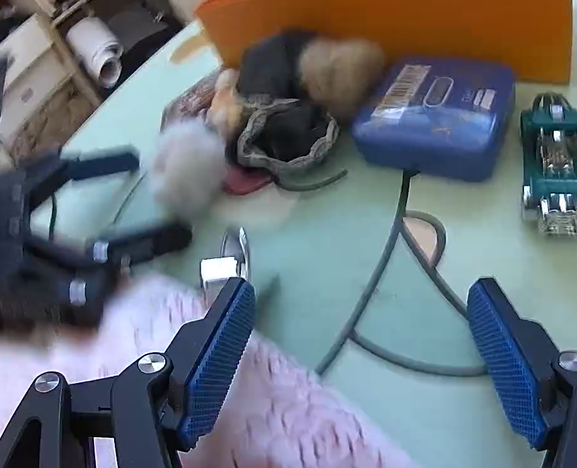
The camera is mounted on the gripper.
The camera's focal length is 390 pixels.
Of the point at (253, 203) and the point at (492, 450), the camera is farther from the point at (253, 203).
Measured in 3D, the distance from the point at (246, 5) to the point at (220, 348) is 8.5 inches.
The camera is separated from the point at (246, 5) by 8.8 inches.
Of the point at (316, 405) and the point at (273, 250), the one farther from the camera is the point at (273, 250).
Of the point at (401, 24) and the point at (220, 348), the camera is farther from the point at (401, 24).
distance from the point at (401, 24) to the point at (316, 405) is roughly 7.5 inches
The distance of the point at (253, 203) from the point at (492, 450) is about 6.4 inches.
